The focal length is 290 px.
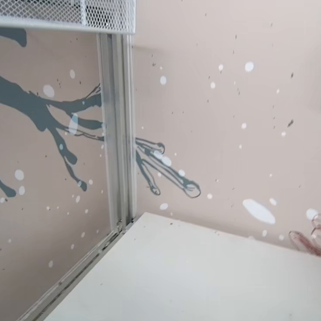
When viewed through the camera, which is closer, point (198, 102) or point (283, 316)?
point (283, 316)

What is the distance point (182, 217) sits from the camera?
1.927 ft

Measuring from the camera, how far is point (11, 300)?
41.4cm

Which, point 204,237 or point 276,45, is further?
point 204,237

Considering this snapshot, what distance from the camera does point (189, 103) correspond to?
20.43 inches

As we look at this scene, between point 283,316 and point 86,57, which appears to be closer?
point 283,316

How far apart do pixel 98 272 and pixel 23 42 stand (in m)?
0.304

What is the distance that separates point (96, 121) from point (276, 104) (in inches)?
11.90

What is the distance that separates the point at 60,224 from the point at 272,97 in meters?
0.388

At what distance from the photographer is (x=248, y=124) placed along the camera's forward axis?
488mm

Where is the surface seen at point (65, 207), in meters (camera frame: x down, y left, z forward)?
(0.074, 0.150, 0.490)

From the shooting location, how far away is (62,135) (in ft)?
1.526

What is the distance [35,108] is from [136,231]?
254 millimetres

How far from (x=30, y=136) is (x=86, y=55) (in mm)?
155

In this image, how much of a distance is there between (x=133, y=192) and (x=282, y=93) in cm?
33.3

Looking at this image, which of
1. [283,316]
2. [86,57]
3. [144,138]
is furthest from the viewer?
[144,138]

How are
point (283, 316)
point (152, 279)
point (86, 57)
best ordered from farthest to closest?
point (86, 57), point (152, 279), point (283, 316)

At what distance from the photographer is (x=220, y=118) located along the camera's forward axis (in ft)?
1.652

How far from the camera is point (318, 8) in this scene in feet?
1.334

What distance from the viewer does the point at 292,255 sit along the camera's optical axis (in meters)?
0.477

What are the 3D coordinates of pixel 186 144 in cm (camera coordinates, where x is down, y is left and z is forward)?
(-2.6, -5.0, 54.3)

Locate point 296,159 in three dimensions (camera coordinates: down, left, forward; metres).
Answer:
(-0.001, -0.226, 0.469)

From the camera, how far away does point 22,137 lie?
1.318 ft
